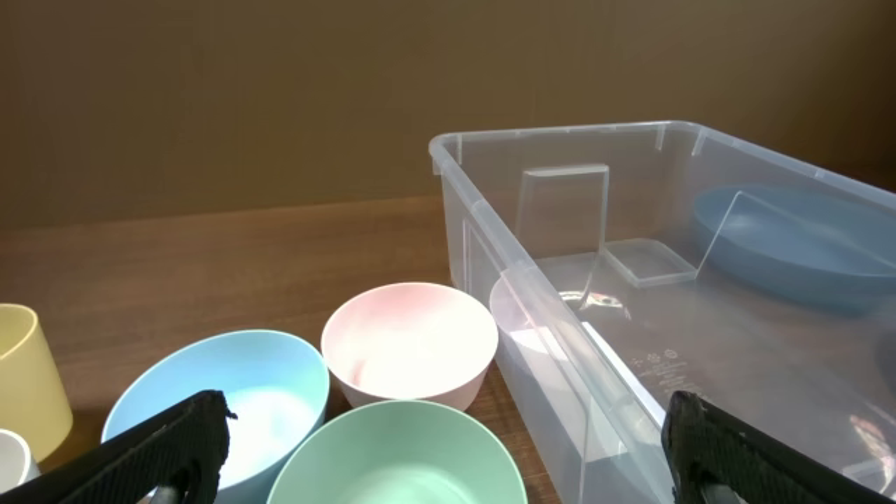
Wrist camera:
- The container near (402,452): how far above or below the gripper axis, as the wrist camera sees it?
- 0.145 m down in the wrist view.
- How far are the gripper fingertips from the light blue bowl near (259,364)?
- Roughly 0.258 m.
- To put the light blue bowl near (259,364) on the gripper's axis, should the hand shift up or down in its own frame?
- It's down.
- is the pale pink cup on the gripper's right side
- No.
